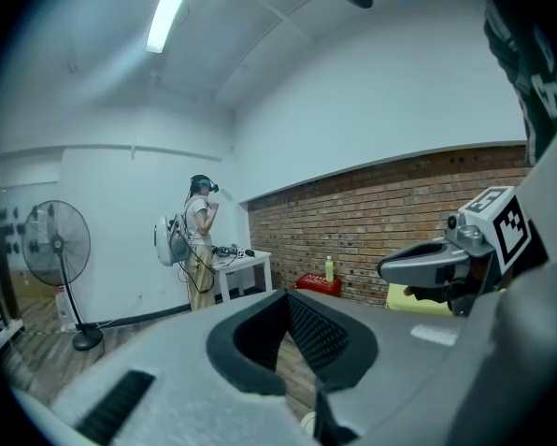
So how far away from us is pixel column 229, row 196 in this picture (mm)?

Maybe 2057 mm.

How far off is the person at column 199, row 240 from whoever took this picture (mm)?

Close to 1092 mm.

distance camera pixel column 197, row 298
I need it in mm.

It's roughly 1035 mm from the lens.

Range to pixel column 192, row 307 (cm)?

Around 107.1 cm.

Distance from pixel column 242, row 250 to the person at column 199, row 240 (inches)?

Straight line: 16.6 in.

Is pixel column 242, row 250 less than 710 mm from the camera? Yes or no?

no

